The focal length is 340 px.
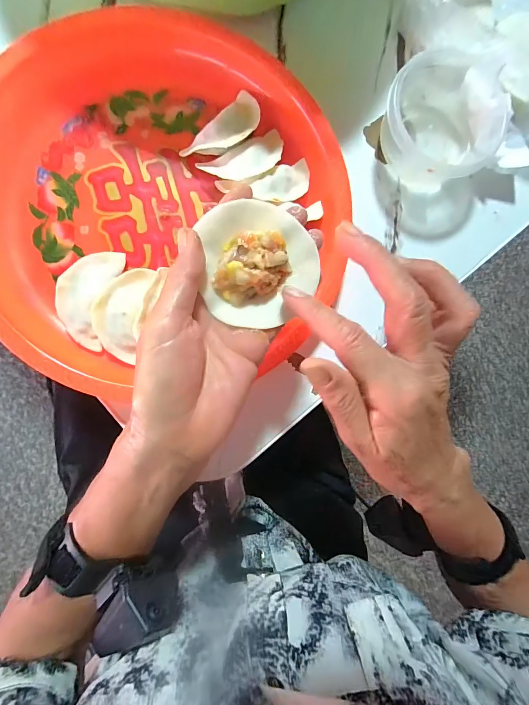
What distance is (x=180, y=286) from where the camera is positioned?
7.16 inches

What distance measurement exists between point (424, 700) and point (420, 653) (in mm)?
25

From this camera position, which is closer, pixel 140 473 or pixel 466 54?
pixel 140 473

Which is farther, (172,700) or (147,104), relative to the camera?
(147,104)

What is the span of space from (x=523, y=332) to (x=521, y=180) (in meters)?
0.890

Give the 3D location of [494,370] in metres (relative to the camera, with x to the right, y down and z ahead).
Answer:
(0.694, 0.053, 1.016)

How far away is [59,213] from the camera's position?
269 millimetres

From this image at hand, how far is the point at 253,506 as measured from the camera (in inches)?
13.62

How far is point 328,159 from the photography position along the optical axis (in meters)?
0.285

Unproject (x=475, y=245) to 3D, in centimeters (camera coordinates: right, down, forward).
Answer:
(20.1, -10.2, 32.1)

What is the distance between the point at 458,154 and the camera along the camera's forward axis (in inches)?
12.11

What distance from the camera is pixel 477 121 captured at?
0.301m

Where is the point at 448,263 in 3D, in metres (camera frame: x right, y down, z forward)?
(0.172, -0.083, 0.314)

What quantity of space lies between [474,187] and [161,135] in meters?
0.291

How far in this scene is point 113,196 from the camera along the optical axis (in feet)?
0.898

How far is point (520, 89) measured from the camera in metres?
0.296

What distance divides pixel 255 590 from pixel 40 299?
26.2cm

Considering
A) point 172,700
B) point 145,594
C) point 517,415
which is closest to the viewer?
point 172,700

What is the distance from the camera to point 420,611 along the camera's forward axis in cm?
27.5

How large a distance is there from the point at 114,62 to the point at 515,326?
3.871ft

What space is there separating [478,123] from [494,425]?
96.3 cm

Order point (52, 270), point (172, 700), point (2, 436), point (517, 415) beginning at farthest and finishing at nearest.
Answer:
1. point (517, 415)
2. point (2, 436)
3. point (52, 270)
4. point (172, 700)

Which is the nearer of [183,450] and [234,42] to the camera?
[183,450]
